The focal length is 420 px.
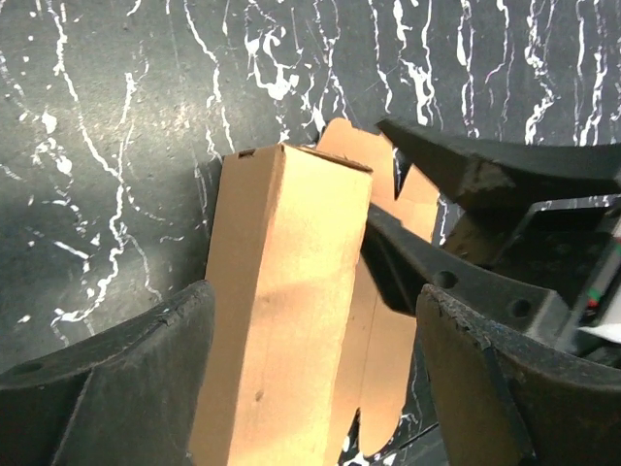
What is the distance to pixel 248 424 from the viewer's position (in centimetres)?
19.1

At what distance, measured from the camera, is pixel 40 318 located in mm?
222

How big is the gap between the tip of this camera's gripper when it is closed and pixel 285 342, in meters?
0.06

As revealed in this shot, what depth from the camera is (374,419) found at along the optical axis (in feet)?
1.16

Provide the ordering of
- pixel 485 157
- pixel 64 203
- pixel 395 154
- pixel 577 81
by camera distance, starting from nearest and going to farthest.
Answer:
pixel 485 157
pixel 64 203
pixel 395 154
pixel 577 81

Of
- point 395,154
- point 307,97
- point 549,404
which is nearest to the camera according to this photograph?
point 549,404

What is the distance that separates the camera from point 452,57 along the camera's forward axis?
354 mm

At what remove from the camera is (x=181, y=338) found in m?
0.11

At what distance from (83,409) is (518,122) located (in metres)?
0.44

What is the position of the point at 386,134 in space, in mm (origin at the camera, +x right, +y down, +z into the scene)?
(43, -56, 237)

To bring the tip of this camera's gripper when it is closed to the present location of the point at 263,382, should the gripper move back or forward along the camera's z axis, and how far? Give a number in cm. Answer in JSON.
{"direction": "forward", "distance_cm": 4.2}

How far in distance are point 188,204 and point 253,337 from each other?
105 mm

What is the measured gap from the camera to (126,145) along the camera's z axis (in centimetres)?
23.4

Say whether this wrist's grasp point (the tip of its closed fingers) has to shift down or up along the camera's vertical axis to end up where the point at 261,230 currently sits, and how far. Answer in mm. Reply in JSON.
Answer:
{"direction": "up", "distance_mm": 20}

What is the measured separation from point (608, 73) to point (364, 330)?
442 mm

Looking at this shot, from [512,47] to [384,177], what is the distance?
0.20 m

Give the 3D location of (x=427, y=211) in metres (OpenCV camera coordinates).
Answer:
(0.100, -0.019, 0.357)

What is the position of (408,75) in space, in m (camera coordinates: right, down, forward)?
(0.078, -0.125, 0.331)

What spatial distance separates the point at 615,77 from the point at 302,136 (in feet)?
1.47

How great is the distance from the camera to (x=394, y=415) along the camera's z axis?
367mm

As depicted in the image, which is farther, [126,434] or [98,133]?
[98,133]

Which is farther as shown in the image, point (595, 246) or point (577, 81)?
point (577, 81)

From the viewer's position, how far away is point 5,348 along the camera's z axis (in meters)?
0.22

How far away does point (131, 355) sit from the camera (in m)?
0.08

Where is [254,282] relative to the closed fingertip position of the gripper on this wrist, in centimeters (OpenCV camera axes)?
(-2.6, 0.3, 3.6)

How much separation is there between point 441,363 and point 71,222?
7.90 inches

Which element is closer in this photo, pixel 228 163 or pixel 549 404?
pixel 549 404
